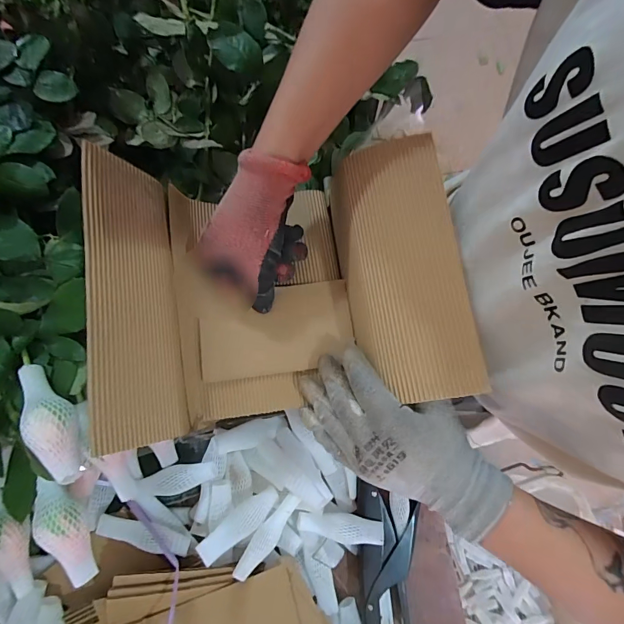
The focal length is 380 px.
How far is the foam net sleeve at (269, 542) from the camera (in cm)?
37.6
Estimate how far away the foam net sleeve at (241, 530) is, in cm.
37.8
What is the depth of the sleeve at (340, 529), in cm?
39.8
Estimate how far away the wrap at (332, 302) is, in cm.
30.7
